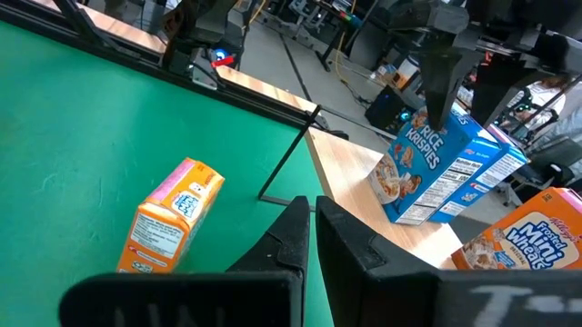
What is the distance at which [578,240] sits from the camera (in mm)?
238

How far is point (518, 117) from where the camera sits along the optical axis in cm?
304.5

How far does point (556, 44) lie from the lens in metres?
0.251

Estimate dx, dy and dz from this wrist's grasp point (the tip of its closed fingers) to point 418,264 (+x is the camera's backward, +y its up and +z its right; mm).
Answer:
(49, -3, 16)

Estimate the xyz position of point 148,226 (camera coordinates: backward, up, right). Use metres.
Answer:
(-0.218, -0.048, -0.103)

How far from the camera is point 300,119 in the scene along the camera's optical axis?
28.90 inches

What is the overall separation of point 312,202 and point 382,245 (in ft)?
1.502

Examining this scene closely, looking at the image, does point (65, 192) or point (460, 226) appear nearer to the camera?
point (65, 192)

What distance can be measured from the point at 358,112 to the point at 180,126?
11.685 feet

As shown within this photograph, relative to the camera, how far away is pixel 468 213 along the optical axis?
124.39 inches

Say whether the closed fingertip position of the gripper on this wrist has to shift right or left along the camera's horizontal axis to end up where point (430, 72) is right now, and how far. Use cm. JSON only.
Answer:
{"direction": "right", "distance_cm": 11.7}

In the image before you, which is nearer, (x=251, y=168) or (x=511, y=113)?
(x=251, y=168)

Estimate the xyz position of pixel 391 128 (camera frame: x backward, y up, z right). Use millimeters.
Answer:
(-3548, 400, 1237)

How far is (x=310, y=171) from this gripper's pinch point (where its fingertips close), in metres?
0.485

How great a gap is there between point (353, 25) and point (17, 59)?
4.765 metres

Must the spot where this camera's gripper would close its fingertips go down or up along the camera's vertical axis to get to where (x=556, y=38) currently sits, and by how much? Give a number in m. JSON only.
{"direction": "up", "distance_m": 0.124}

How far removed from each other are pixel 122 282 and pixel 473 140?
305mm

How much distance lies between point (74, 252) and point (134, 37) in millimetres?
498

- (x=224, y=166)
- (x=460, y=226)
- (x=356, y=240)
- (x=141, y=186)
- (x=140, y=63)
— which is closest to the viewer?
(x=356, y=240)

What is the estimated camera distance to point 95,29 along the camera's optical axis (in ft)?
1.629

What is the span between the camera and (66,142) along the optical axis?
0.357 m

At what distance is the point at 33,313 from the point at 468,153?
0.398m

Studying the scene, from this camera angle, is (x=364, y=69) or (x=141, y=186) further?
(x=364, y=69)

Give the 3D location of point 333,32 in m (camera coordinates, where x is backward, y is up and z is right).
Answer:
(-4.760, 2.094, 0.724)

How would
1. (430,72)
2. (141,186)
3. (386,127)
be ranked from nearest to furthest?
(430,72), (141,186), (386,127)

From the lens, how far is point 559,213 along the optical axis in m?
0.254

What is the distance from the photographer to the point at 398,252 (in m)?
0.065
